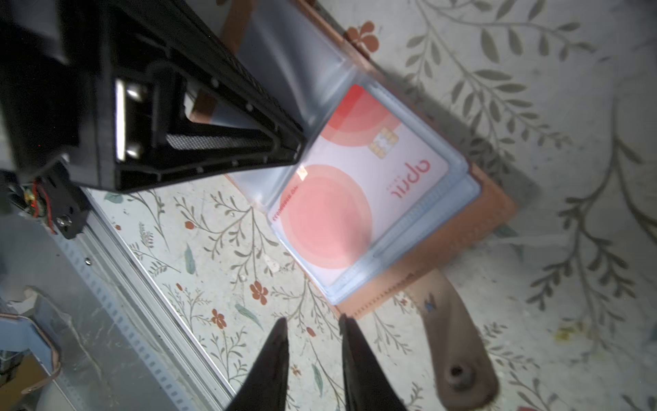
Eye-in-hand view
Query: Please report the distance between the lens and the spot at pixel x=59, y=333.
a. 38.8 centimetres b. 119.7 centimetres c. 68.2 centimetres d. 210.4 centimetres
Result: a
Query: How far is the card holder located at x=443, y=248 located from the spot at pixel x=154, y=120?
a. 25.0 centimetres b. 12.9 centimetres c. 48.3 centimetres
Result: b
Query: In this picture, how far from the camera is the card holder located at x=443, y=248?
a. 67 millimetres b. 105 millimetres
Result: b
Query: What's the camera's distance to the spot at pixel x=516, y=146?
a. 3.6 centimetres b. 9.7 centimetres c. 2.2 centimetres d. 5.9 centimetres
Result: b
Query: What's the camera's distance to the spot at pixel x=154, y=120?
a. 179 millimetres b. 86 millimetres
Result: b
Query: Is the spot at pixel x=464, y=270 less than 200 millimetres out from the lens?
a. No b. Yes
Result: b
